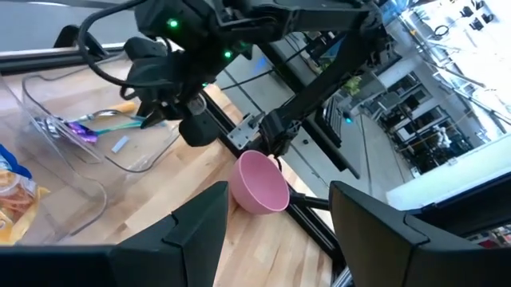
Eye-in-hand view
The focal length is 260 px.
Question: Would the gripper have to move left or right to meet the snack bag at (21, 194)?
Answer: left

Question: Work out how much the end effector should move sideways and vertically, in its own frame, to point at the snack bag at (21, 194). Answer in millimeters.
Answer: left by 238 millimeters; down by 73 millimeters

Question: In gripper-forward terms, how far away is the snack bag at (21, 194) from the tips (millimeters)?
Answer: about 119 millimeters

